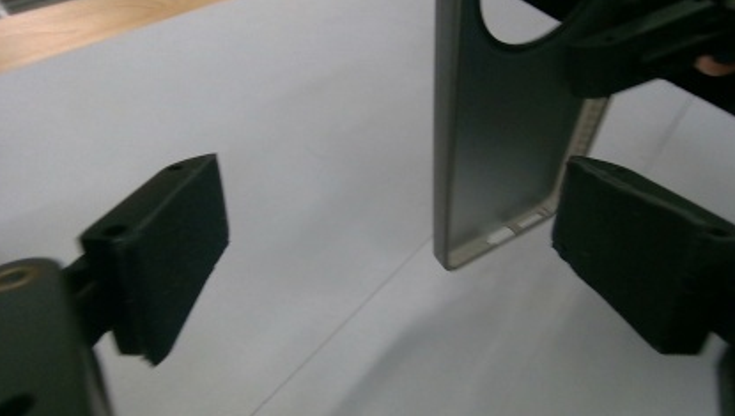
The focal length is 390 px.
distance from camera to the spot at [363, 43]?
Around 37 cm
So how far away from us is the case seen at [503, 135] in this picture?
Around 15 cm
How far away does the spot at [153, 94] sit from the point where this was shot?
Around 29 cm
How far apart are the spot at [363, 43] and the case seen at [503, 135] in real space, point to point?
Around 26 cm
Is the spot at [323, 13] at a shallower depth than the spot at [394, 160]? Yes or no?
No
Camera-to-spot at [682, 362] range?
Around 24 cm
